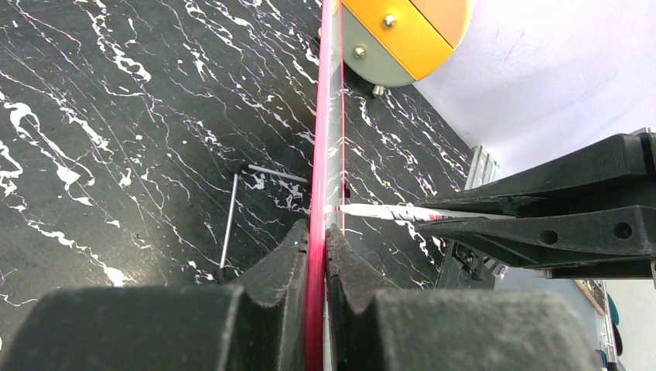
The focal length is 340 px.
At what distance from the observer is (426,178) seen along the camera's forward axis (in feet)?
2.16

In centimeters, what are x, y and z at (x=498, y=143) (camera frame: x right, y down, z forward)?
(44.3, -11.4, 83.2)

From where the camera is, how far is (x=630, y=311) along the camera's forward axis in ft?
3.28

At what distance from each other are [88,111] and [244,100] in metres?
0.19

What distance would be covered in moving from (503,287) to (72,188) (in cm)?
70.6

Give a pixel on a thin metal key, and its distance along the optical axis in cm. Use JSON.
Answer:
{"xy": [228, 224], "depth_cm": 38.3}

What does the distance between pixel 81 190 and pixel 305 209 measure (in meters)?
0.25

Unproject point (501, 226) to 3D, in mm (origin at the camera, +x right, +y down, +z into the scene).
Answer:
(108, 22, 200)

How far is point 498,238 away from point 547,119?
688mm

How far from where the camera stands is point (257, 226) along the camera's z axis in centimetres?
40.4

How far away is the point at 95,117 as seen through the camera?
0.35 metres

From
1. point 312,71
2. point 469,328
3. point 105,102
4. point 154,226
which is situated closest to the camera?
point 469,328

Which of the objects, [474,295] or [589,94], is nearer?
[474,295]

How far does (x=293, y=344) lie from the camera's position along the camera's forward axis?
2.85 inches

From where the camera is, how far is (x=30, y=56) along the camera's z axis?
339mm

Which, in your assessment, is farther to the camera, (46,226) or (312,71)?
(312,71)

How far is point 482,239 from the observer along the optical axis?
0.23 meters

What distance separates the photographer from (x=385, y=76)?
620mm
